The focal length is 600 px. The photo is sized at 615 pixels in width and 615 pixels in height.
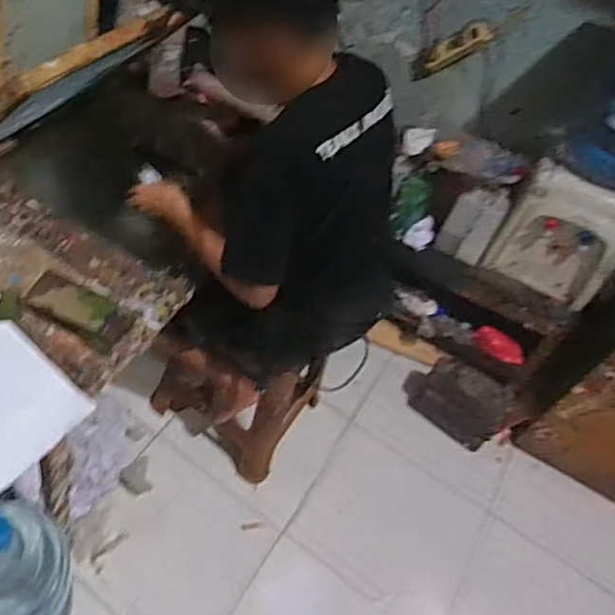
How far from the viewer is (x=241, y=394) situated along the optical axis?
1417mm

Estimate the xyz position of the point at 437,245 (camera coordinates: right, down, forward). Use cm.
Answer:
(35.0, -19.5, 189.9)

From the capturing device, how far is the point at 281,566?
5.007ft

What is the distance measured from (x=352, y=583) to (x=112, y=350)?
0.917 metres

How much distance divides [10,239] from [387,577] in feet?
3.901

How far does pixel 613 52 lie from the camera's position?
168.3cm

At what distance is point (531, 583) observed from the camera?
1644 millimetres

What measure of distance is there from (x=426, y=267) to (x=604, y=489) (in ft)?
2.412

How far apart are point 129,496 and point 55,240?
69.5cm

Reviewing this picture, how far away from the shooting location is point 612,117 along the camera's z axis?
159.3cm

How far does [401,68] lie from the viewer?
2068 mm

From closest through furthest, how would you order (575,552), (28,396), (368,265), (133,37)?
(28,396) → (133,37) → (368,265) → (575,552)

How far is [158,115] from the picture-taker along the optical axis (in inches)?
66.44

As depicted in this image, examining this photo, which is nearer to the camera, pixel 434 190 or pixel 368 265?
pixel 368 265

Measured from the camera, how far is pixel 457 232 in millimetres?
1868

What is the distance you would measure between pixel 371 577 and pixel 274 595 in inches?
9.70

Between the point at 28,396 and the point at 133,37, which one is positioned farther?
the point at 133,37

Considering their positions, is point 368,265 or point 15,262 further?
point 368,265

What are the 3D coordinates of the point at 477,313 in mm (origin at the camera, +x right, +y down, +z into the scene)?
(456, 3, 1928)

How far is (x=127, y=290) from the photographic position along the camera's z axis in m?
1.100

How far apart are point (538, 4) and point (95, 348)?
1578 millimetres

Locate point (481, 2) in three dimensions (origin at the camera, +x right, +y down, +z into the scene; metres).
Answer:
(0.471, -0.889, 1.820)

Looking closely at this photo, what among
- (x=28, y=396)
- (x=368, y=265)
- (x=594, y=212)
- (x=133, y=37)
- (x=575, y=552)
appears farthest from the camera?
(x=575, y=552)
